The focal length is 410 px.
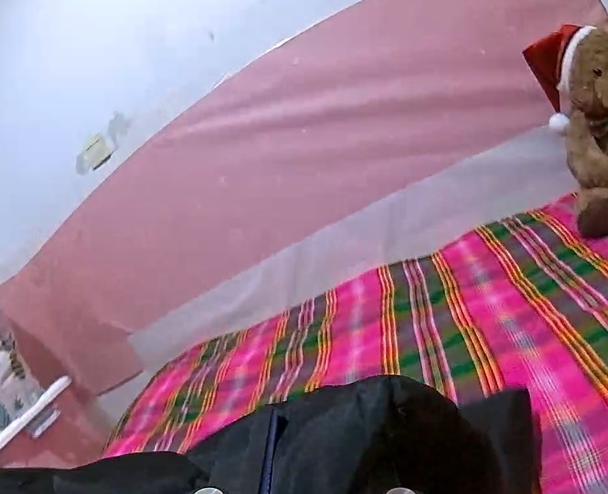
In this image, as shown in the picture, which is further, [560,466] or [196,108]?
[196,108]

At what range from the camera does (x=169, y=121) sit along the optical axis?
1.030 metres

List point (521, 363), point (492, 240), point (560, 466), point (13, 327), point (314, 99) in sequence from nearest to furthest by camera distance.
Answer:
1. point (560, 466)
2. point (521, 363)
3. point (492, 240)
4. point (314, 99)
5. point (13, 327)

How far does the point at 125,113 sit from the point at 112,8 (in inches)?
14.17

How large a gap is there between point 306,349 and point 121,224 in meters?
0.714

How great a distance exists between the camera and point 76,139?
1105 mm

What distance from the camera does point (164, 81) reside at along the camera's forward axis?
1000 millimetres

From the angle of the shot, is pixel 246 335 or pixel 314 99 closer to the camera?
pixel 314 99

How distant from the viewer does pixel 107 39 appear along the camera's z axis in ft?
3.269

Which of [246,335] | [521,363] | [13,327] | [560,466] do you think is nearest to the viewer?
[560,466]

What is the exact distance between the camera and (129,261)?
1.177 meters

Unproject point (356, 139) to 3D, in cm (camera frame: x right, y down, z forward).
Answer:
(12.3, -25.9, 93.8)

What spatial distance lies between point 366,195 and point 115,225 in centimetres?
75.2

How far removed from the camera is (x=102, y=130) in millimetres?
1078

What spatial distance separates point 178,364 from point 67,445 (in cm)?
40.6

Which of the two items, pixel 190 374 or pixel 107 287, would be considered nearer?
pixel 190 374

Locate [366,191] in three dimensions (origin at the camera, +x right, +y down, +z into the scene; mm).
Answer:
(148, -137, 966)

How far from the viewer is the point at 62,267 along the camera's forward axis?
125.7 centimetres

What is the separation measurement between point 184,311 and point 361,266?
55.0 cm

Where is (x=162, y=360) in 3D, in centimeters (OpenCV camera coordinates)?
(-47.4, 36.7, 125.0)

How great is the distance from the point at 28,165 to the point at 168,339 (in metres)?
0.812

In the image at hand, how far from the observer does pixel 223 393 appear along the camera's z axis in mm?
818

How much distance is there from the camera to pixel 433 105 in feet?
2.866
